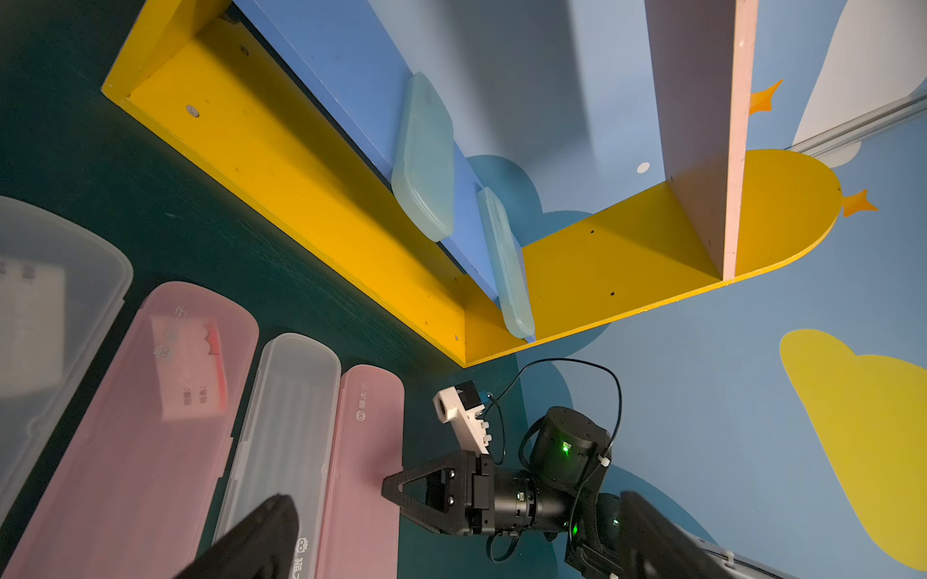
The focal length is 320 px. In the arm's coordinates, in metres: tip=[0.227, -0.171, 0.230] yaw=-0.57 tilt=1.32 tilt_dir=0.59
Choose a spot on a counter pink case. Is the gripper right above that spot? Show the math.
Counter pink case: pixel (117, 521)
Where the gripper would land: (152, 532)
Offset right in the image ≈ -0.019 m
Offset up in the image ≈ 0.003 m
Image right, in the arm's axes = (cos(yaw), sin(yaw)) = (cos(-0.57), sin(-0.57)) = (0.842, -0.540)
Image up, in the arm's axes = (-sin(yaw), cos(yaw)) = (0.540, 0.842)
Move = offset right × image right + offset up × image up = -0.019 × (0.842, -0.540) + 0.003 × (0.540, 0.842) = (-0.014, 0.013) m
Goal = tip + move = (0.227, -0.171) + (-0.014, 0.013) = (0.213, -0.158) m
Length of the move = √((-0.014)² + 0.013²) = 0.019 m
Lined up (within 0.02 m)? 0.019 < 0.02, so yes
